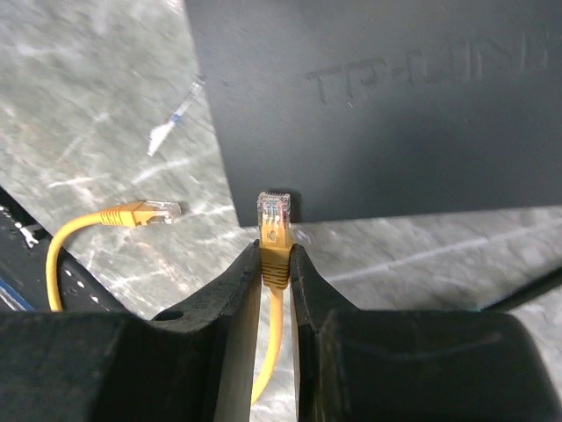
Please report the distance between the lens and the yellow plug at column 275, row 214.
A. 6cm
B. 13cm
B
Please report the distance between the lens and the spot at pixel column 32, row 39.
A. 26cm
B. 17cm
B
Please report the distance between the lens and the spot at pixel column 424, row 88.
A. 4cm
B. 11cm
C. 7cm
B
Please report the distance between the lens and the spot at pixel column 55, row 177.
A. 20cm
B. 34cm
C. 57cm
A
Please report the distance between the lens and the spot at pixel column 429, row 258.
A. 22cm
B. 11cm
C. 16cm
C
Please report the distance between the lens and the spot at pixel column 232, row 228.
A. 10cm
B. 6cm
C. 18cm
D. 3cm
C
